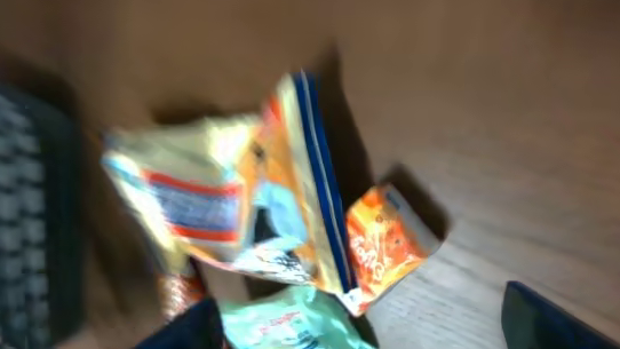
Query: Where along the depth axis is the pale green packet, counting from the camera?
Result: 259 millimeters
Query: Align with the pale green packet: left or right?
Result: Left
